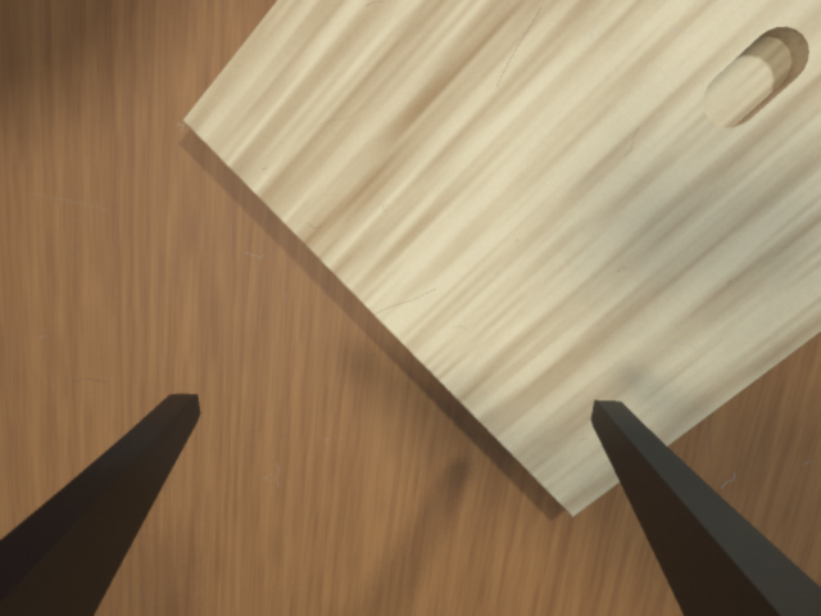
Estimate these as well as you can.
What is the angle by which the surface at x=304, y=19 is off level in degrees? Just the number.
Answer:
0
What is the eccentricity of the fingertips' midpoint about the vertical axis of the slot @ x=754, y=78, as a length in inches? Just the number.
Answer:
4
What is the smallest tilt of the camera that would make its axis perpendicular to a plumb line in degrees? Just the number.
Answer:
77
